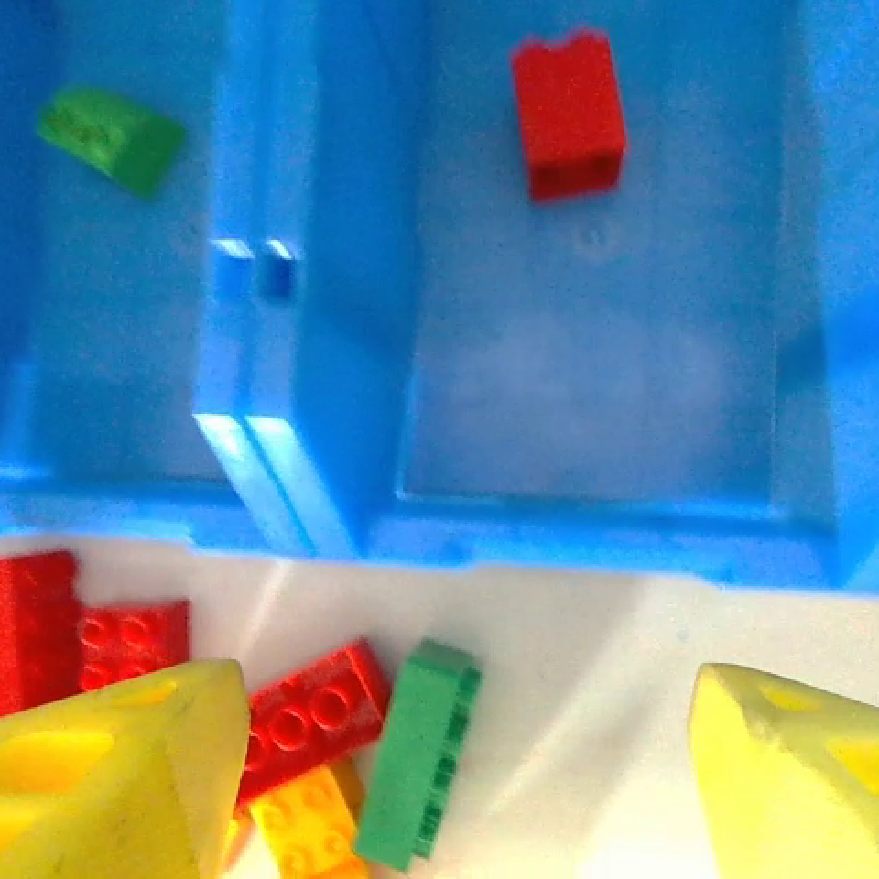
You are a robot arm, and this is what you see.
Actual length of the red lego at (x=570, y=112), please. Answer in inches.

About 1.9 inches.

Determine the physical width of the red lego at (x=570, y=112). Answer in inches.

It measures about 1.3 inches.

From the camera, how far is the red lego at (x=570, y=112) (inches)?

I'd estimate 9.0 inches.

